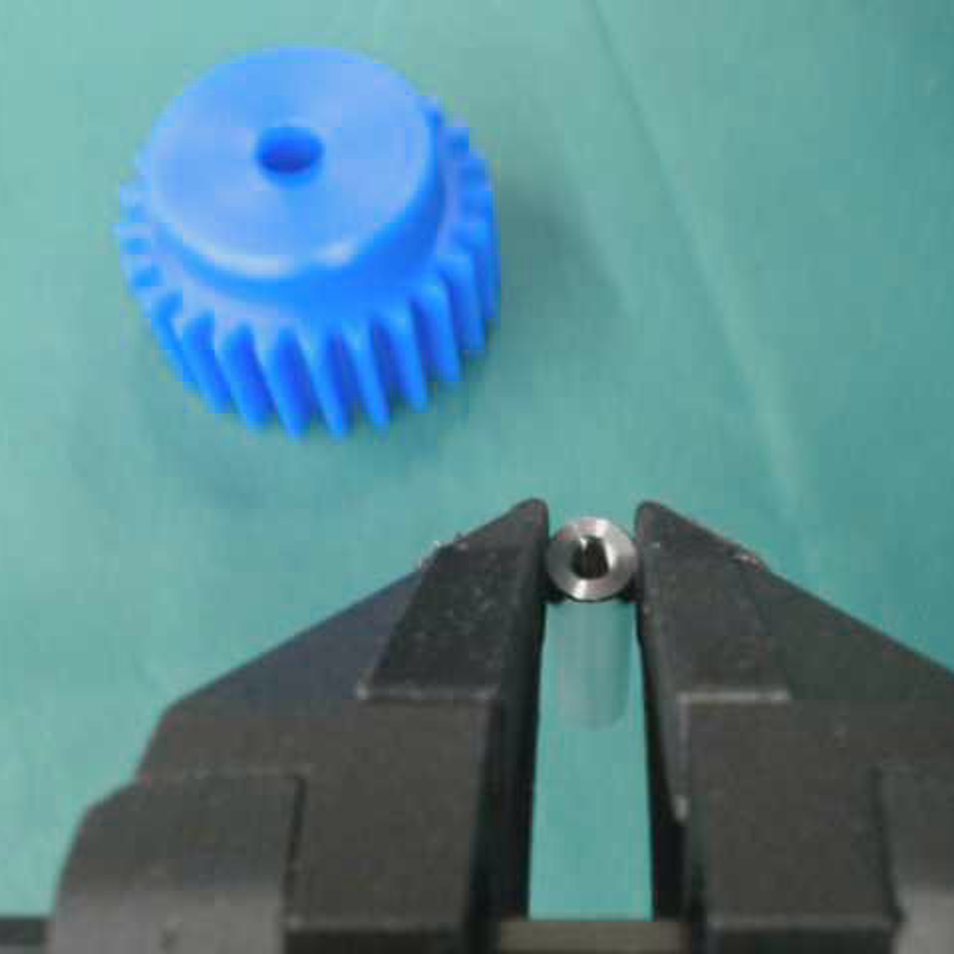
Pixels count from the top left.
### Please work out how wide the medium gear is.
A) 7.8 centimeters B) 12.4 centimeters
A)

### how far away is the medium gear from the camera in this shot
A) 12.0 centimeters B) 25.0 centimeters
B)

